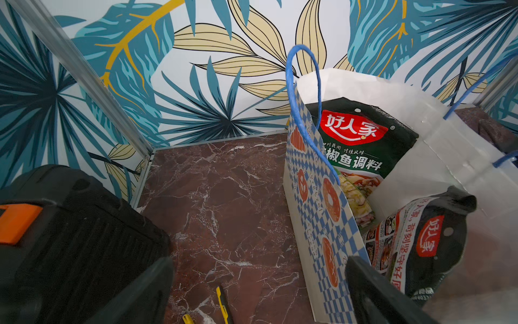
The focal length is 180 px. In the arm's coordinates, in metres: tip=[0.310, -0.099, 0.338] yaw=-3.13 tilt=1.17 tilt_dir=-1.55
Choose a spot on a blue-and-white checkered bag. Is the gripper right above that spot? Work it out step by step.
Blue-and-white checkered bag: at (316, 196)
Where the gripper would land: (265, 308)
Error right in the picture ≈ 0.067 m
Error up in the picture ≈ 0.089 m
Picture right, in the arm's axes = (cos(yaw), sin(yaw)) = (cos(-3.13), sin(-3.13)) = (-1.000, -0.012)
Picture up, in the arm's axes = (-sin(yaw), cos(yaw)) = (0.012, -1.000)
Move = error right × picture right + error up × picture up = 0.067 × (-1.000, -0.012) + 0.089 × (0.012, -1.000) = (-0.066, -0.090) m
Target = tip + move = (0.310, -0.099) + (-0.066, -0.090) = (0.244, -0.189) m
Distance to move = √((-0.066)² + (-0.090)²) = 0.112 m
Lined up (within 0.02 m)? 0.112 ≥ 0.02, so no
